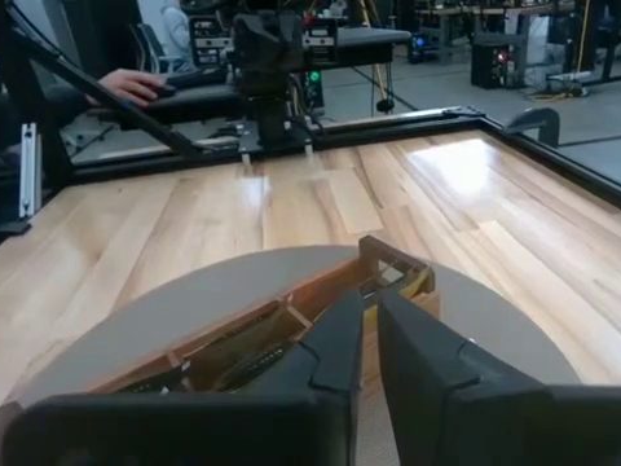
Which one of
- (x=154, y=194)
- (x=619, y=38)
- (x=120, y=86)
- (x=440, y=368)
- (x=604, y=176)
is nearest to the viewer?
(x=440, y=368)

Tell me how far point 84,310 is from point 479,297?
352mm

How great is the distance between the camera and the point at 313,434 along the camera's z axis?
3.5 cm

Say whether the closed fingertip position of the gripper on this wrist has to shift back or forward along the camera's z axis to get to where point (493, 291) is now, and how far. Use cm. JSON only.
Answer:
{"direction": "forward", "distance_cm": 23.2}

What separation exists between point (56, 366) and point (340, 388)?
1.135 feet

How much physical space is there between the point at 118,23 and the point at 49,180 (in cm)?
477.1

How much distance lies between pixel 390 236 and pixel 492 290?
0.128 meters

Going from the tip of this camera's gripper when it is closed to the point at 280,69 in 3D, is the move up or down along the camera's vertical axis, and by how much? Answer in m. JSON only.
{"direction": "up", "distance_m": 0.215}

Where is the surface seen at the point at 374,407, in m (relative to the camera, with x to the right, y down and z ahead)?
(0.040, 0.109, 0.259)

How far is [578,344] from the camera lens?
0.915ft

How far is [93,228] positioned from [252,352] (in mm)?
376

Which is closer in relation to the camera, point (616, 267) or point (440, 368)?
point (440, 368)

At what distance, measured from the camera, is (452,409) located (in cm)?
6.1

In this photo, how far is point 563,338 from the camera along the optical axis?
0.285 meters

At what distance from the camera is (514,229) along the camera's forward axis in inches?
16.69

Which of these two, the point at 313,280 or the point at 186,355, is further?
the point at 313,280

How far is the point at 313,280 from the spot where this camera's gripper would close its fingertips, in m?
0.201

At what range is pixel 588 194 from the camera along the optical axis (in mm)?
469

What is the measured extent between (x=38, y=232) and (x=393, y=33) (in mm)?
889

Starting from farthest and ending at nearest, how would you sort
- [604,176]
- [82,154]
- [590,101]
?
[590,101] → [82,154] → [604,176]

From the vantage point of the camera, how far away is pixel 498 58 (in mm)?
4515

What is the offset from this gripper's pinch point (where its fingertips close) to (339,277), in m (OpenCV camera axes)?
(0.006, 0.015, 0.211)

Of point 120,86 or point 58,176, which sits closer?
point 58,176

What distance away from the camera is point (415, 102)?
4.400m

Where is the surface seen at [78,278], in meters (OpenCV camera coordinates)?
(-0.241, 0.048, 0.446)

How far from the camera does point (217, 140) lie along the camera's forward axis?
2.845 feet

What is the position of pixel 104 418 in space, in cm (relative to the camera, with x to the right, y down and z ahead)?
(-1.7, 1.5, 3.5)
